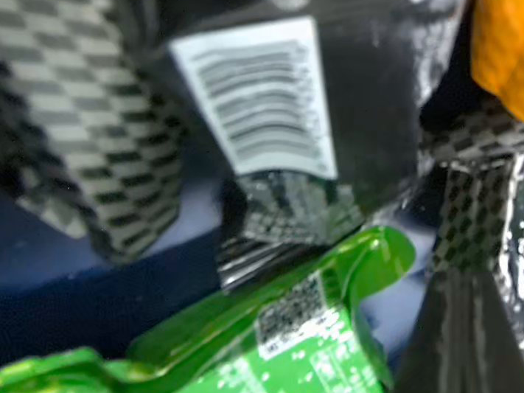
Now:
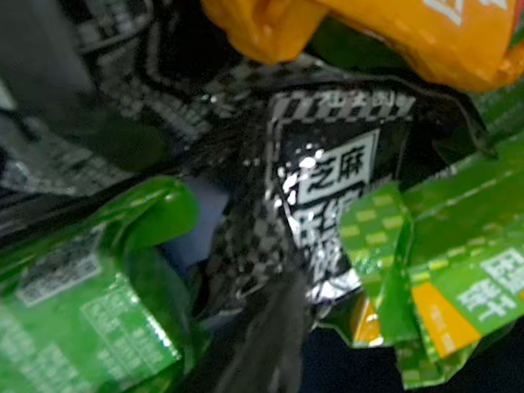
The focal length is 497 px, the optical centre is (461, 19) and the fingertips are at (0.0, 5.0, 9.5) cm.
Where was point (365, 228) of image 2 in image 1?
out of view
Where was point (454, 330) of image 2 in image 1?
out of view
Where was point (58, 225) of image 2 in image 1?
[278, 272]
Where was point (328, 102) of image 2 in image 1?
out of view
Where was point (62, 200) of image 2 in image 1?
[290, 251]
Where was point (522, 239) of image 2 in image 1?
out of view
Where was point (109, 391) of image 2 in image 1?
out of view
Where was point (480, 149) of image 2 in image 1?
out of view
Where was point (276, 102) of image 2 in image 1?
[515, 160]
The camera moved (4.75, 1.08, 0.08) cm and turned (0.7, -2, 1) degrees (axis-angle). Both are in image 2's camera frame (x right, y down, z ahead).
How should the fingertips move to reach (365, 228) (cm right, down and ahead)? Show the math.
Same point in image 1: out of view, so can't triangulate
Estimated depth ~ 9.7 cm
Right of the camera ~ -1.9 cm
Down from the camera ~ 3.8 cm
Offset = (right, down, depth) - fingertips = (-1.9, 3.8, 9.7) - (0.0, 5.0, 9.5) = (-1.9, -1.2, 0.2) cm
Between the fingers? maybe
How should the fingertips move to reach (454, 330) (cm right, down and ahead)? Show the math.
Same point in image 1: out of view, so can't triangulate
Estimated depth ~ 10.5 cm
Right of the camera ~ -0.1 cm
Down from the camera ~ 6.2 cm
Offset = (right, down, depth) - fingertips = (-0.1, 6.2, 10.5) - (0.0, 5.0, 9.5) = (-0.1, 1.2, 1.0) cm
Between the fingers? maybe
